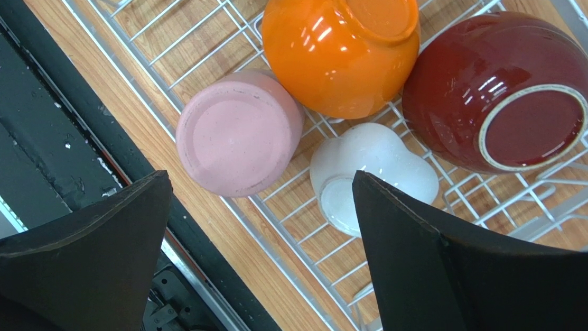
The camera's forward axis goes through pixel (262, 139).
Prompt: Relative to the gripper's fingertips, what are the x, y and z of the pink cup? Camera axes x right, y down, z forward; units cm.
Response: (-1.0, -2.8, 2.2)

